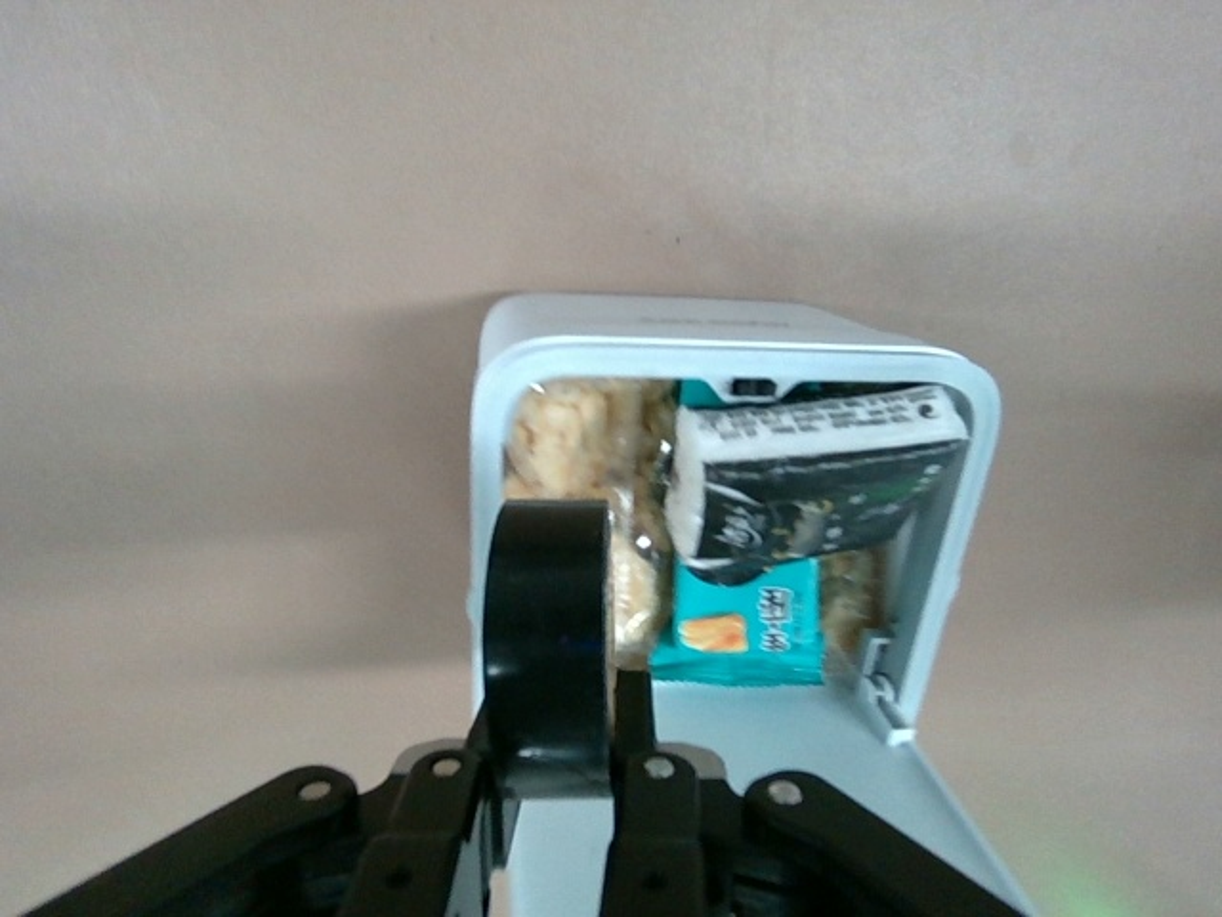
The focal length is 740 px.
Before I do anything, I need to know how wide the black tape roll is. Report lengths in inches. 0.8 inches
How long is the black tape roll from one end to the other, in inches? 2.1 inches
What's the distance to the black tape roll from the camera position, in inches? 5.1 inches
